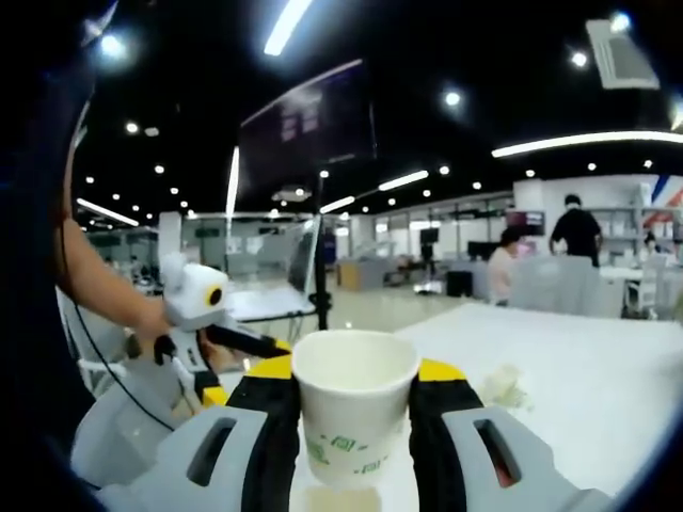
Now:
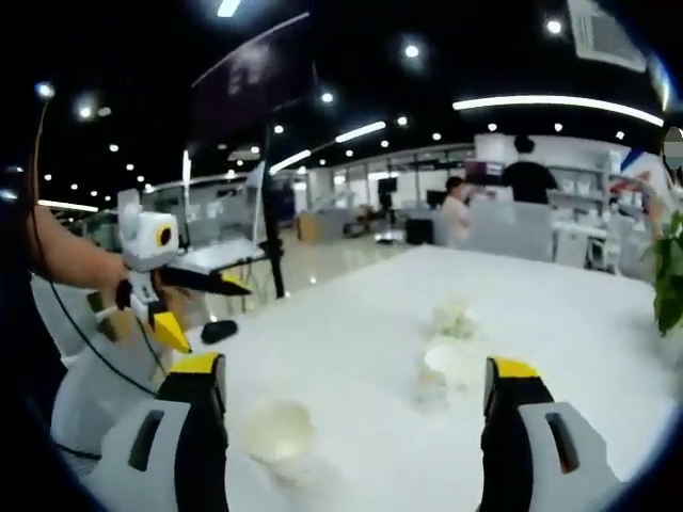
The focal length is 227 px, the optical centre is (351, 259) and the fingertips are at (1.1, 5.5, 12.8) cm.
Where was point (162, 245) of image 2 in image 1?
[211, 306]
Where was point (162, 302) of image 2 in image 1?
[209, 367]
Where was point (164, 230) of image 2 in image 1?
[215, 291]
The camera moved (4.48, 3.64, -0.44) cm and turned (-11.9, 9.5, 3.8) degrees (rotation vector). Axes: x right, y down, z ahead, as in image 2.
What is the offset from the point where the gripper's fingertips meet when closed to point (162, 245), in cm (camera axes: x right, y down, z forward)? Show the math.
In image 1: (211, 306)
Lens distortion: too large to triangulate
Depth ~ 20.8 cm
Right of the camera ~ -23.4 cm
Down from the camera ~ -1.7 cm
Offset = (right, down, depth) - fingertips = (-23.4, -1.7, 20.8) - (1.1, 5.5, 12.8) = (-24.5, -7.2, 8.0) cm
Between the fingers? no
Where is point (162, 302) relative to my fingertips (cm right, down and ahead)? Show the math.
In image 1: (209, 367)
Lens distortion: too large to triangulate
Depth ~ 17.1 cm
Right of the camera ~ -19.6 cm
Down from the camera ~ 4.4 cm
Offset = (right, down, depth) - fingertips = (-19.6, 4.4, 17.1) - (1.1, 5.5, 12.8) = (-20.7, -1.1, 4.3) cm
Between the fingers? no
